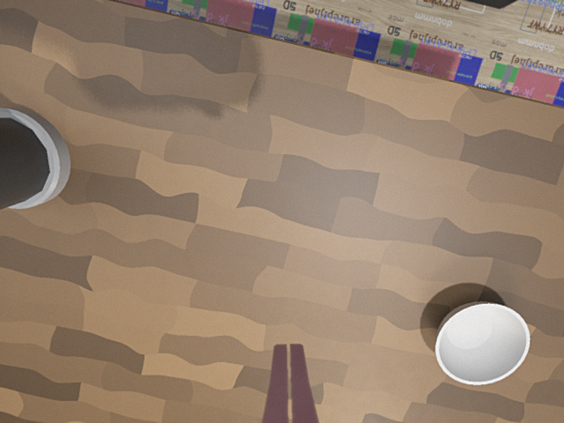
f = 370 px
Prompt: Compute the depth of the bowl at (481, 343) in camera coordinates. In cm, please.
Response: I'd estimate 38.6 centimeters.

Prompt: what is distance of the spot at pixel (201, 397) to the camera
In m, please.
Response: Close to 0.415 meters.

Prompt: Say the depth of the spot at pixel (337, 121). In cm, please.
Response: The camera is 33.6 centimeters from the spot at pixel (337, 121).

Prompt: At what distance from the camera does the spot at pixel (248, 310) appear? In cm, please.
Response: The camera is 38.6 centimeters from the spot at pixel (248, 310).

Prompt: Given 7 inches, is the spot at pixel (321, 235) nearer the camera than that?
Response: No

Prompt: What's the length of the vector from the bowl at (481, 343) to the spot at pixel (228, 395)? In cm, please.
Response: They're about 27.5 centimeters apart.

